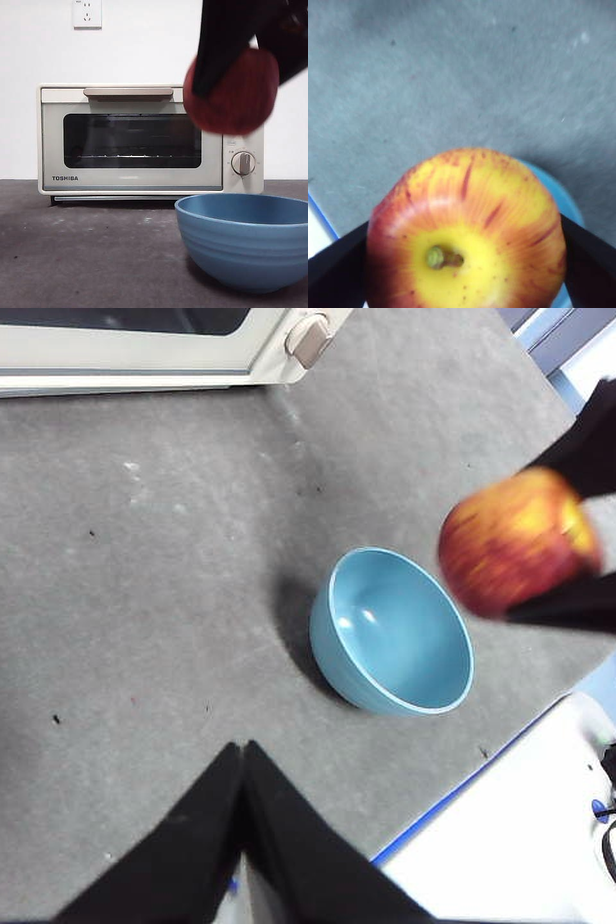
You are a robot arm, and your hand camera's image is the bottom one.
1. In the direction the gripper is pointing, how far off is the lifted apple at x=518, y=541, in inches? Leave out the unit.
5
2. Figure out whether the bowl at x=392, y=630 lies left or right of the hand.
right
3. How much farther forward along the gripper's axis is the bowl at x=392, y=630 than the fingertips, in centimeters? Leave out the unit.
31
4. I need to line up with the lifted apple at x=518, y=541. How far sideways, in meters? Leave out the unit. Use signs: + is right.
+0.11
